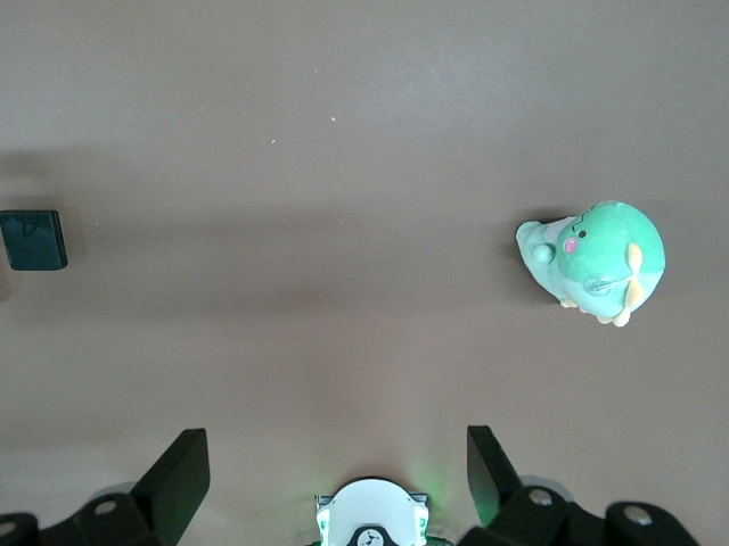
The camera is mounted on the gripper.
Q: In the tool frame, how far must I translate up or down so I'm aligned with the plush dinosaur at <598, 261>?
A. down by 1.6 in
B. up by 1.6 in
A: B
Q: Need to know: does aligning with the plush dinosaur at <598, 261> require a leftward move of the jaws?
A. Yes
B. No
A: B
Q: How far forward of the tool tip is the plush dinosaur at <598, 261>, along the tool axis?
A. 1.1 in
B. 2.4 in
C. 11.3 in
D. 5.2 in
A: C
